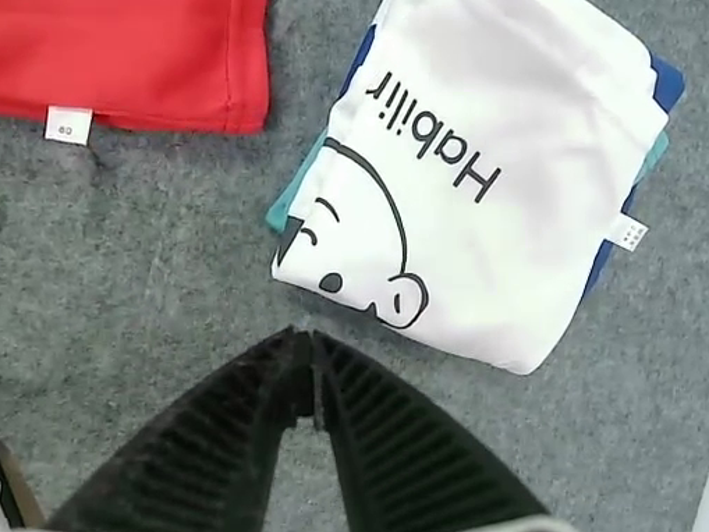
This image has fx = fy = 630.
Point (648, 254) lies at roughly 40.3 centimetres from the camera.
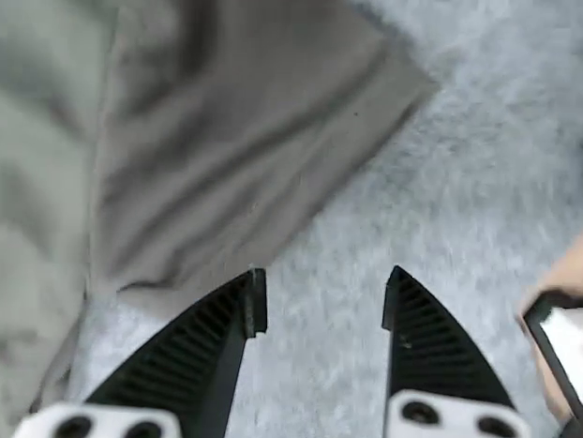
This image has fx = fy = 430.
Point (203, 228) lies at roughly 16.4 centimetres from the camera.
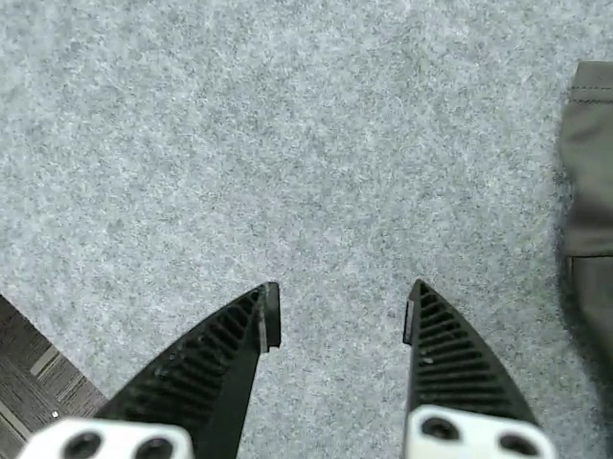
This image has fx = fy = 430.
Point (273, 253) lies at roughly 23.5 centimetres from the camera.
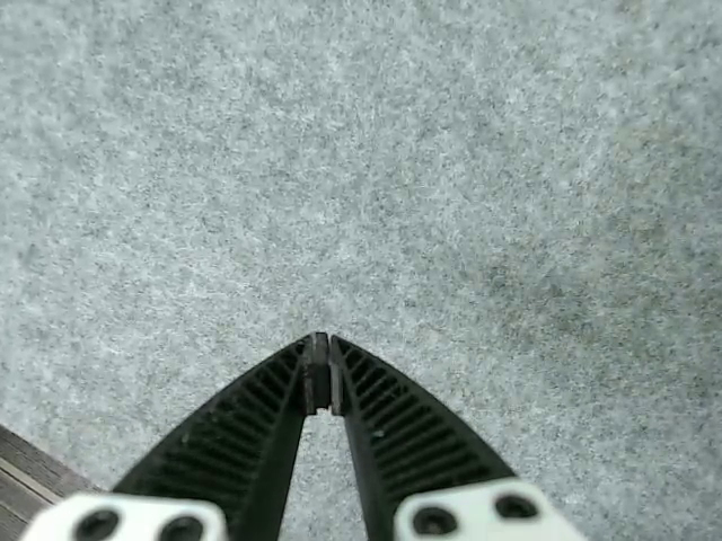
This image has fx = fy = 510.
Point (467, 163) lies at roughly 18.8 centimetres from the camera.
